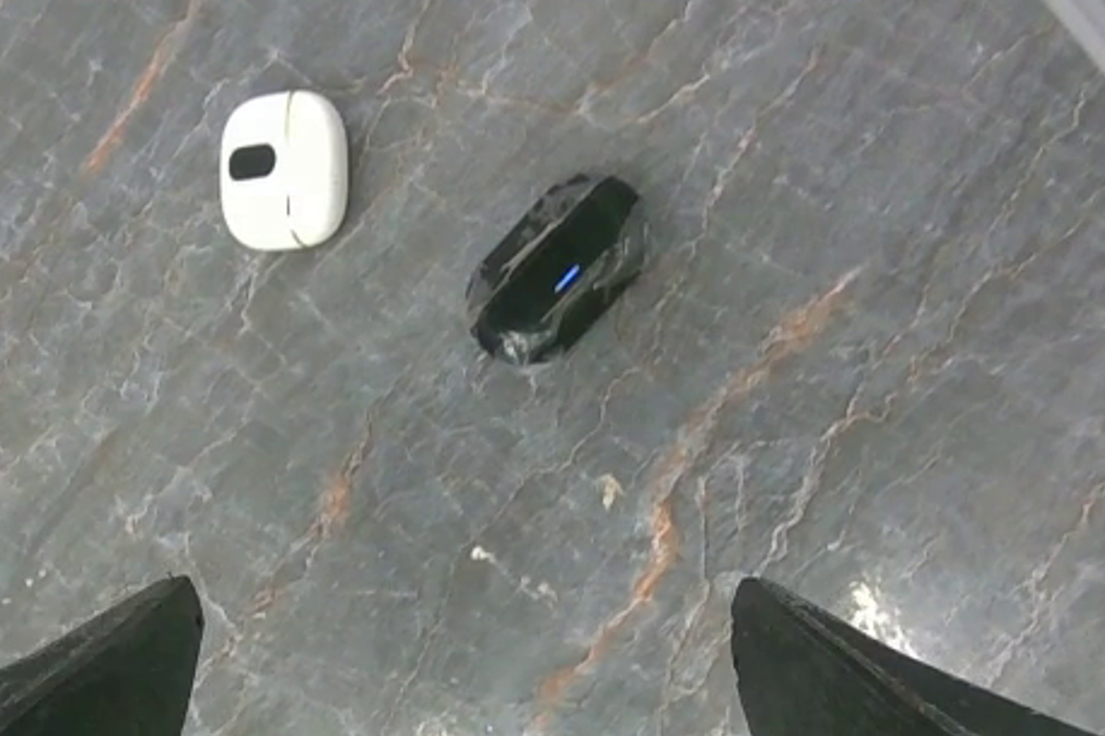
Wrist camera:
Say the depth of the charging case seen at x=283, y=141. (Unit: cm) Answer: 31.6
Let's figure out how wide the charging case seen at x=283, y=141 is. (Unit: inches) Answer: 1.7
